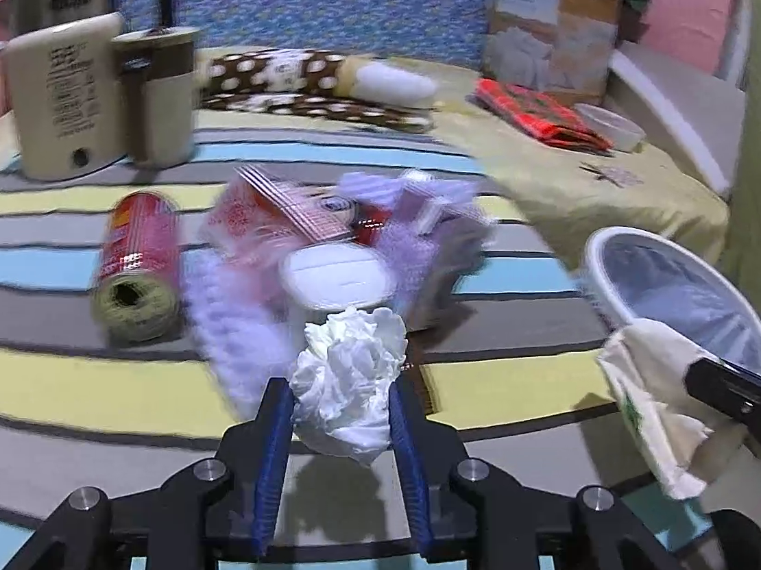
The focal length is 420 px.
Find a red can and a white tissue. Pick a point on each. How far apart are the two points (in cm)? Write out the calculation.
Red can: at (136, 290), depth ≈ 20.3 cm
White tissue: at (354, 355), depth ≈ 11.9 cm
Offset in the image plane ≈ 11.2 cm
Depth offset = 20.3 - 11.9 = 8.4 cm
Distance = √(offset in the image plane² + depth offset²) = √(11.2² + 8.4²) = 14.0 cm
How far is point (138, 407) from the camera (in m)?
0.182
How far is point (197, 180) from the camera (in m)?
0.371
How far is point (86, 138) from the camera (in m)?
0.347
